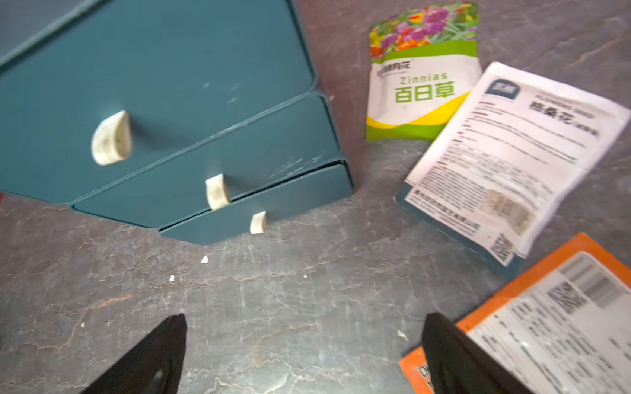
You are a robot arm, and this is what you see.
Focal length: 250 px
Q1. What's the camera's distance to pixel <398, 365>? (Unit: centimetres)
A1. 21.6

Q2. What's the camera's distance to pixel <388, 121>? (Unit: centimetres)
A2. 28.0

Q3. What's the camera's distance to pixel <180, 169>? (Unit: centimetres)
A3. 15.6

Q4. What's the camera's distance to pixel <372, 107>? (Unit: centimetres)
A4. 29.0

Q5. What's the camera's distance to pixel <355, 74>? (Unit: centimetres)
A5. 31.7

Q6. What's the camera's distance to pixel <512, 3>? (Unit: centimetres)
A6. 28.6

